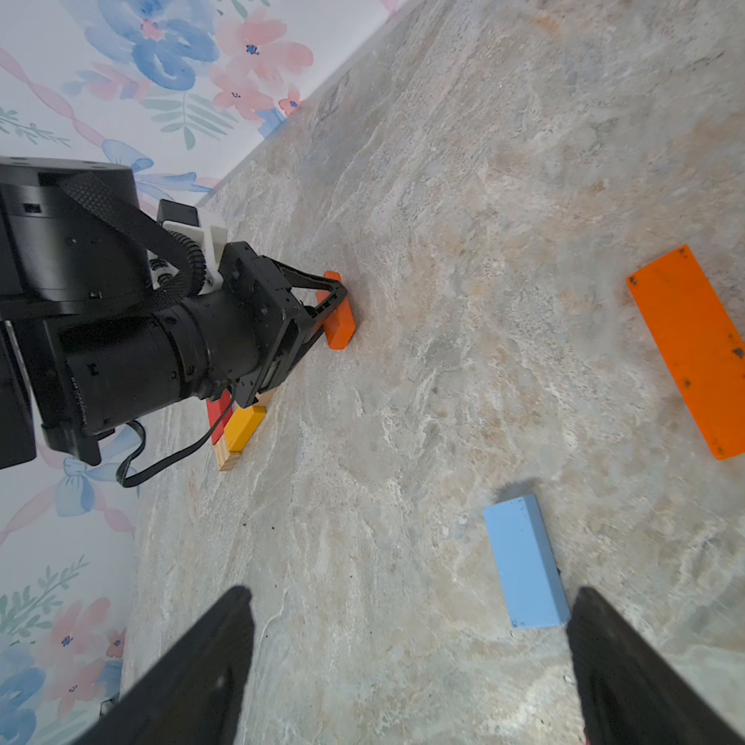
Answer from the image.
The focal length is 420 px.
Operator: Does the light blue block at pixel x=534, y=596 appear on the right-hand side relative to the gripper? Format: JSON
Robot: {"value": true}
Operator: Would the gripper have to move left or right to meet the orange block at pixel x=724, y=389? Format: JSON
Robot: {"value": "right"}
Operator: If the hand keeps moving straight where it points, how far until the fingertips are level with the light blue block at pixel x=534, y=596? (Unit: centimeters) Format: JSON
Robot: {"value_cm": 8.5}
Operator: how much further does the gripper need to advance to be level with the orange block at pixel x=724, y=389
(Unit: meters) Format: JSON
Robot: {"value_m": 0.097}
